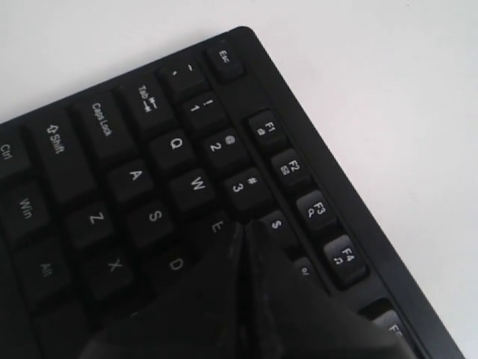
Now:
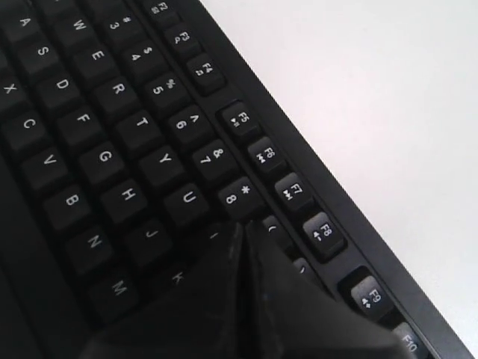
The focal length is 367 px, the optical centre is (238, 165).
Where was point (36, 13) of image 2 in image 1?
[147, 162]
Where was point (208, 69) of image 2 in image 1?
[348, 257]
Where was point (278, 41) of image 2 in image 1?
[412, 194]
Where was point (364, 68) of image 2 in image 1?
out of view
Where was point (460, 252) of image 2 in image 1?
out of view
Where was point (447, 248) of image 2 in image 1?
out of view
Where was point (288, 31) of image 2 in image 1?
[423, 182]
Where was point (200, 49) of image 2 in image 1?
[337, 225]
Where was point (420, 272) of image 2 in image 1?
out of view
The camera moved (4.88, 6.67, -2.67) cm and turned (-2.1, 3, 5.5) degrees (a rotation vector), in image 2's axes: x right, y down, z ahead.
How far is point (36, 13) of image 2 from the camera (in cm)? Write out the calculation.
Same point in image 1: (147, 162)
Lens distortion: small
Without the rotation = (147, 162) rotated by (2.1, -3, -5.5) degrees = (126, 158)
Disparity in y = 158 - 13 = 145 px
Pixels from centre = 158 - 165 = -7 px
Depth = (focal length * move down - pixels from centre * move ahead) / disparity = (367 * 6.67 - (-7) * (-2.67)) / 145 = (2447.89 - 18.69) / 145 = 2429.2 / 145 = 16.8 cm
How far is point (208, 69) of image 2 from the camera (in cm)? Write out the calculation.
Same point in image 1: (348, 257)
Lens distortion: small
Without the rotation = (348, 257) rotated by (2.1, -3, -5.5) degrees = (334, 232)
Disparity in y = 232 - 69 = 163 px
Pixels from centre = 232 - 165 = 67 px
Depth = (focal length * move down - pixels from centre * move ahead) / disparity = (367 * 6.67 - 67 * (-2.67)) / 163 = (2447.89 - (-178.89)) / 163 = 2626.78 / 163 = 16.1 cm
